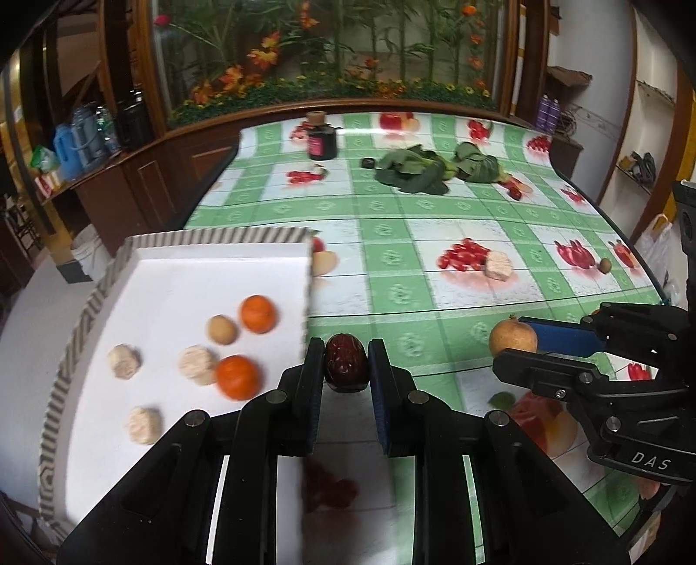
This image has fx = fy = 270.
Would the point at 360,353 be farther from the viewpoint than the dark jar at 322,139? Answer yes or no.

no

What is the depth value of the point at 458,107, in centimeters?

The camera is 106.4 cm from the point at 458,107.

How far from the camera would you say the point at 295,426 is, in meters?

The point at 295,426 sits about 0.072 m away.

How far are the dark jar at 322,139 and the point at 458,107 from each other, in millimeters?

~1097 mm

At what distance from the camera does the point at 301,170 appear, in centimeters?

Estimated at 43.7 cm.

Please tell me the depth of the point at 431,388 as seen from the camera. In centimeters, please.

Close to 18.3 cm.

